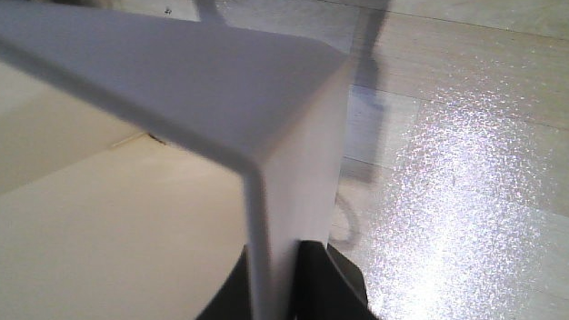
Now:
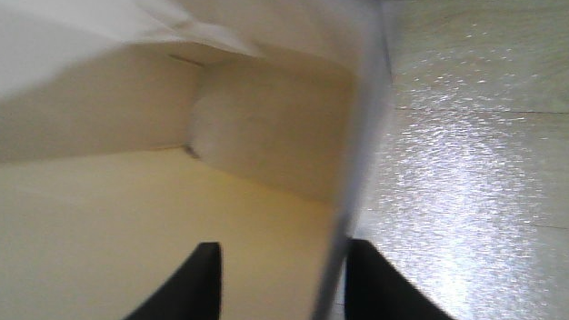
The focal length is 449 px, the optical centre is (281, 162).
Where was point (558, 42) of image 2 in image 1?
out of view
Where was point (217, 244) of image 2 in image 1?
on the gripper
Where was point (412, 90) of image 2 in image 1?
[438, 5]
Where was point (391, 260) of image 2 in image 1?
[395, 136]
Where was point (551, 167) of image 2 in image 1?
[530, 78]
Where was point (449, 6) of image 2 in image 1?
out of view
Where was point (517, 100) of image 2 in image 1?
[516, 23]
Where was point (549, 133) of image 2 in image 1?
[534, 51]
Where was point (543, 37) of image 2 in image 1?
out of view
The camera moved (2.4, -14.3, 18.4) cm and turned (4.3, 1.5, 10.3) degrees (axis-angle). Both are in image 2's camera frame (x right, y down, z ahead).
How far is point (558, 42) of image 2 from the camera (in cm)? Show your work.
Match in image 1: out of view, so can't triangulate
Estimated depth ≈ 50.6 cm
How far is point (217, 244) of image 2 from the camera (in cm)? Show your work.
Match in image 1: it moves with the camera, so can't triangulate
Estimated depth ≈ 11.5 cm
